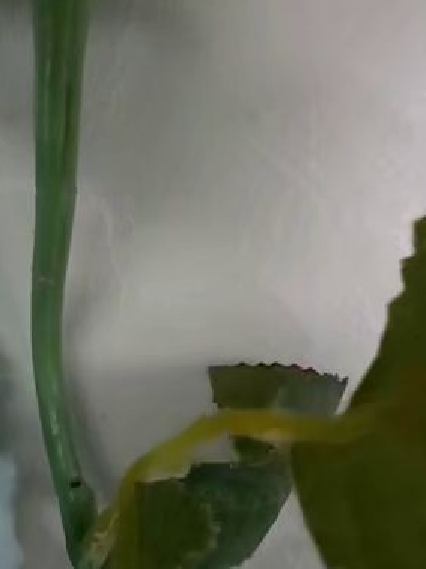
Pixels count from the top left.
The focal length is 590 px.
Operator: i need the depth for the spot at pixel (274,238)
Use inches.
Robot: ~3.6 in
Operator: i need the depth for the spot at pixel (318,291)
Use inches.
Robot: ~3.7 in
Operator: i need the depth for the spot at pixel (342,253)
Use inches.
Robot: ~3.7 in
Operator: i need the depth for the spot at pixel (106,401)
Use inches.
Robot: ~3.6 in
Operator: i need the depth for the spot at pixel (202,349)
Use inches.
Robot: ~3.7 in
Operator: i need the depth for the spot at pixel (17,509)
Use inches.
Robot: ~3.7 in
